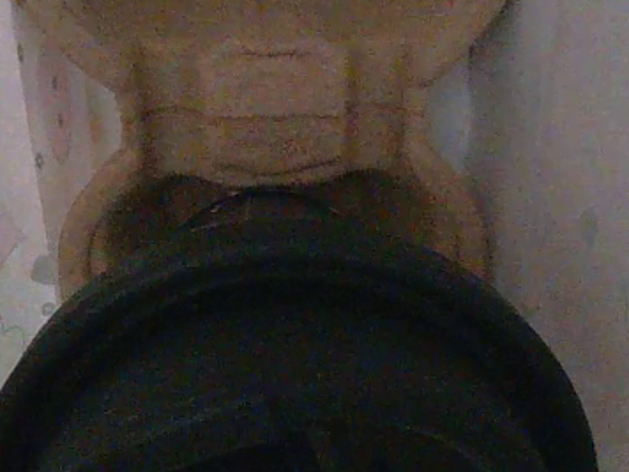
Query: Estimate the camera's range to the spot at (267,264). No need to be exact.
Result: Roughly 8 cm.
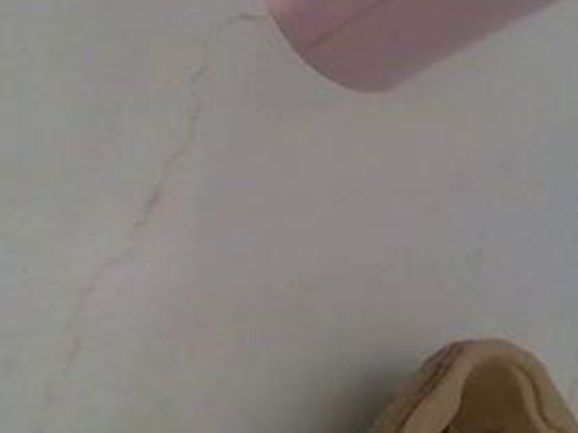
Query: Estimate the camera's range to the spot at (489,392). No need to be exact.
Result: Roughly 33 cm.
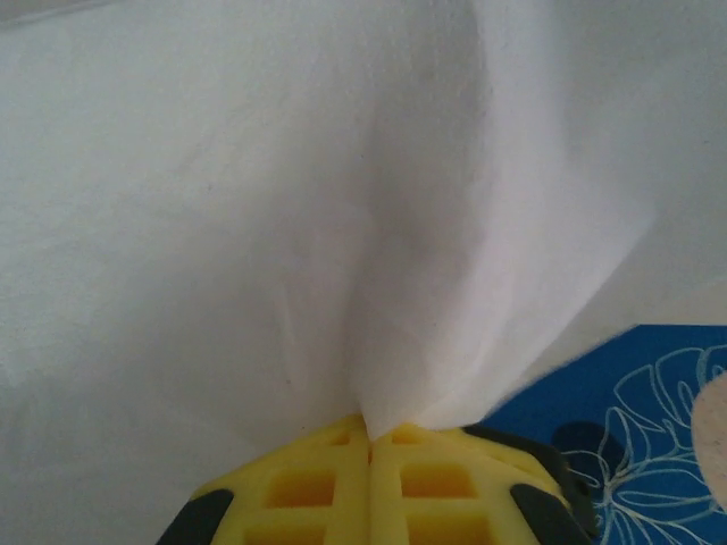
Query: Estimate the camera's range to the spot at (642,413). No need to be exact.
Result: Roughly 64 cm.
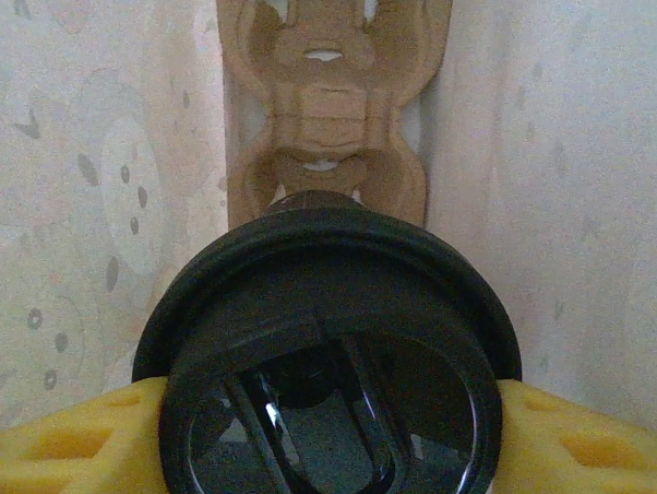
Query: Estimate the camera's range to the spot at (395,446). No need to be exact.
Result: Roughly 8 cm.
